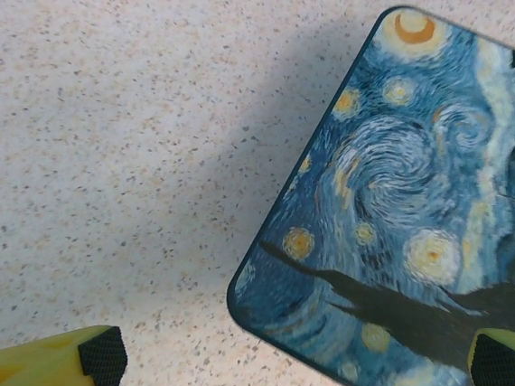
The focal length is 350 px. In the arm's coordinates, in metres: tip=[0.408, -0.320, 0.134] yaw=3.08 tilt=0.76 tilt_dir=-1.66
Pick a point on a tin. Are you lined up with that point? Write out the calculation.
Tin: at (407, 226)
Spot straight below the gripper: (291, 338)
Gap right in the image ≈ 0.048 m
Gap up in the image ≈ 0.044 m
Image right, in the arm's axes = (cos(yaw), sin(yaw)) = (cos(3.08), sin(3.08)) = (-0.998, 0.062)
Image up, in the arm's axes = (-sin(yaw), cos(yaw)) = (-0.062, -0.998)
Move = gap right · image right + gap up · image up = 0.048 · (-0.998, 0.062) + 0.044 · (-0.062, -0.998) = (-0.051, -0.041) m
Goal = tip + move = (0.408, -0.320) + (-0.051, -0.041) = (0.357, -0.361) m
Distance to move = √((-0.051)² + (-0.041)²) = 0.065 m
Lined up (within 0.02 m)? 0.065 ≥ 0.02, so no
